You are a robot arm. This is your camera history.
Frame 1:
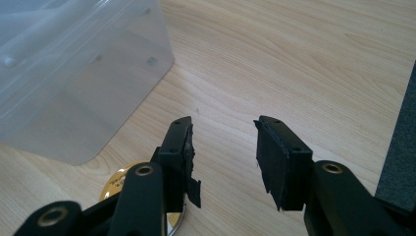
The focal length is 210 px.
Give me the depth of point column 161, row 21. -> 8 inches
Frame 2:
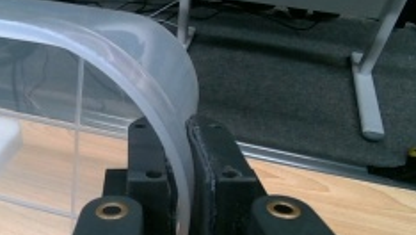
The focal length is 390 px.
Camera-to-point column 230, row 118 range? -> 57 inches
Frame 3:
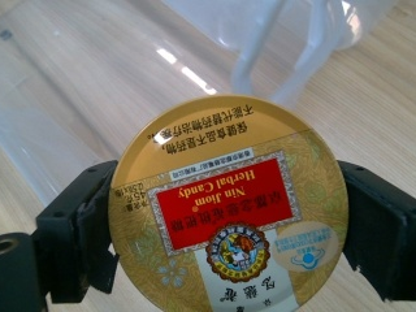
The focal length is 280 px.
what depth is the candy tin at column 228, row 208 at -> 3 inches
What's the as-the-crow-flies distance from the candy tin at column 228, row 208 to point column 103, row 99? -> 9 inches
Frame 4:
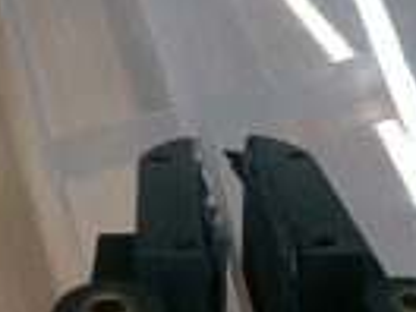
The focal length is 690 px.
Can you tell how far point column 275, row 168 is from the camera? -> 4 inches
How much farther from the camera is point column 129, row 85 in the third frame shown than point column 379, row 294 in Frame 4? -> 8 inches
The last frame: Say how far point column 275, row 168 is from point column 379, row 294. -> 1 inch
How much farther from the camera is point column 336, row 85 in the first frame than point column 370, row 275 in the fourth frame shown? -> 6 inches
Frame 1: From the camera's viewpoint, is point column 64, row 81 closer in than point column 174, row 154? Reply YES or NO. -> NO
